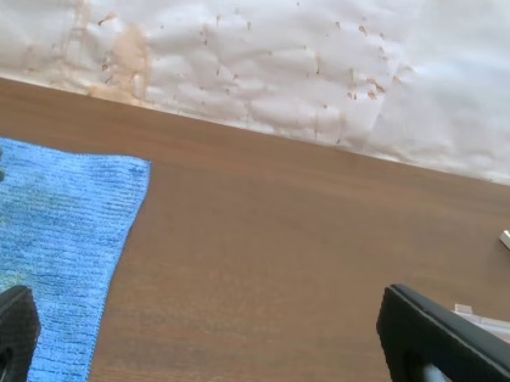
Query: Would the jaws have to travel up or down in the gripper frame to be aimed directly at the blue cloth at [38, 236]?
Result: down
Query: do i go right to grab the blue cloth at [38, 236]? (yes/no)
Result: no
